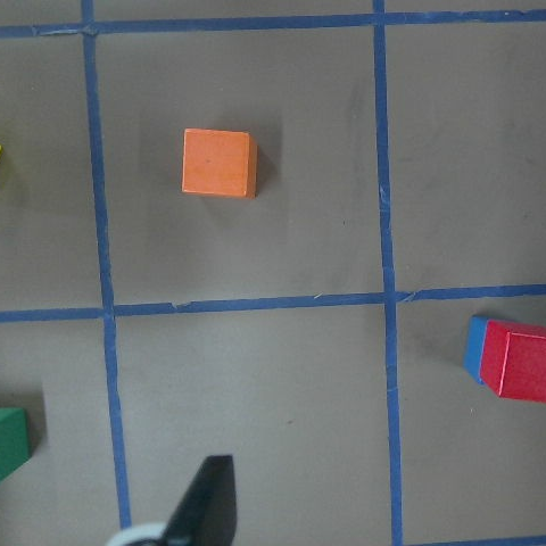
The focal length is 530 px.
Question: From the fingertips, how far forward (along the gripper axis) is the blue block near (478, 324), in m? Number only.
Answer: 0.291

Question: Looking at this photo, what's the depth of the red block near (526, 357), in m? Number only.
Answer: 0.380

Question: gripper axis vs the blue block near (478, 324): inside 0.04 m? Answer yes or no.
Answer: No

Question: The red block near (526, 357) is to the right of the end effector, true? Answer yes or no.
Answer: Yes

